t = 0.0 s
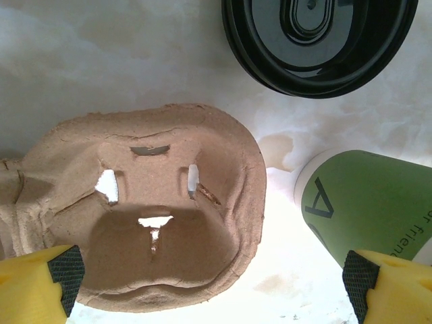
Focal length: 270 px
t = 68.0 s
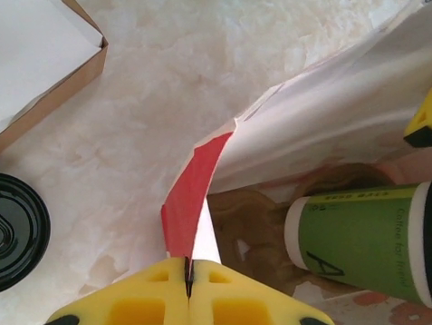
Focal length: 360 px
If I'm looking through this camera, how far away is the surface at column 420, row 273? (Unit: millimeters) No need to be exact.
210
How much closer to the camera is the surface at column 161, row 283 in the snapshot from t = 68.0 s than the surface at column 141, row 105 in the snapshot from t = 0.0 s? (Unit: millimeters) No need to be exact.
69
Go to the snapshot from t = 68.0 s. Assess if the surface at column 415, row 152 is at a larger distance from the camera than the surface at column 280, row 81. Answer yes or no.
No.
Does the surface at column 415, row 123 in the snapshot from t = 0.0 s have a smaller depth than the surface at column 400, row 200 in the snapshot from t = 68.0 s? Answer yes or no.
Yes.
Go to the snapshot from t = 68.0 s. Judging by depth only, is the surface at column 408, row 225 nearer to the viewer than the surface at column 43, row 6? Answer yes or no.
Yes.
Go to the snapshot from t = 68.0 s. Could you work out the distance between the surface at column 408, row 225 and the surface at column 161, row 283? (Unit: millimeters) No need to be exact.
185
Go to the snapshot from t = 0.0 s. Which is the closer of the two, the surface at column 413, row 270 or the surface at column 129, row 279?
surface at column 413, row 270
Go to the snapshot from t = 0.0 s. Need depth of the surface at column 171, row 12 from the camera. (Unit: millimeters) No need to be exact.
135
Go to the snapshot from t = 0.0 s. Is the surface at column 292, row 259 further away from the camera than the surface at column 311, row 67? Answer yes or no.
Yes.
